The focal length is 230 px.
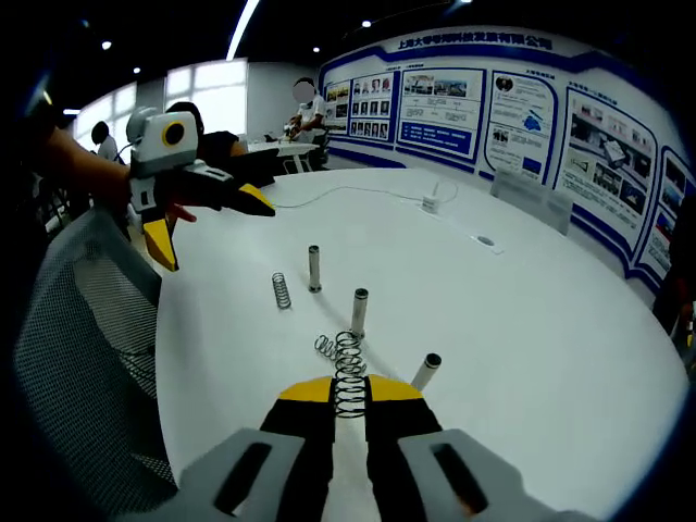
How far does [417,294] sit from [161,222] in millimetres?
292

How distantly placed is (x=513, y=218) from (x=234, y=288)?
84.5 centimetres

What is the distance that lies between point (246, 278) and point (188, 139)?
19.3 cm

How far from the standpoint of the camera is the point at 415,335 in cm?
23.0

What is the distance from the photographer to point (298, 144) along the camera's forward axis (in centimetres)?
222.6

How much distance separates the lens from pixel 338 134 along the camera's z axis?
12.117 feet

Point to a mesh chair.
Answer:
[82,325]

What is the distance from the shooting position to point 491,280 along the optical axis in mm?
324

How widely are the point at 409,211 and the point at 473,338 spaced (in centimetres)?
38.2

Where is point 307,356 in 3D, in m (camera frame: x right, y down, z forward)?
(-0.042, 0.080, 0.201)

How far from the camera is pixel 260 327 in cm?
22.2

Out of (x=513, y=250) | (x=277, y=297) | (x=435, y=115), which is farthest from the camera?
(x=435, y=115)

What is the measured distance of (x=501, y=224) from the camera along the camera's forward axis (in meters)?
0.566

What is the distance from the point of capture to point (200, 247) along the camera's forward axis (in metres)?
0.345

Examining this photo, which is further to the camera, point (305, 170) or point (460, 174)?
point (305, 170)

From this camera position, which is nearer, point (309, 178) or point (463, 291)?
point (463, 291)

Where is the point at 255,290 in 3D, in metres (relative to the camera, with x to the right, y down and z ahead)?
(-0.121, 0.026, 0.268)

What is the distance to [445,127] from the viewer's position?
1.999 metres
